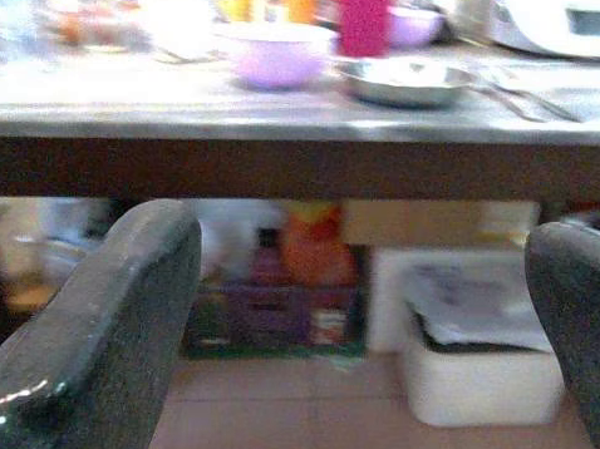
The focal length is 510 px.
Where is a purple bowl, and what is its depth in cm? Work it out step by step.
Location: (413, 26)
Opposite edges: (416, 9), (416, 47)
Size in the image = 47 - 9 = 38 px
True size ≈ 6.7 cm
Depth = focal length * true size / size in the image = 510 * 6.7 / 38 = 89.9 cm
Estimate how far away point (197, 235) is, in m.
0.10
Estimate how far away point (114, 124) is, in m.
0.50
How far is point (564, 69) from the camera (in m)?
0.83
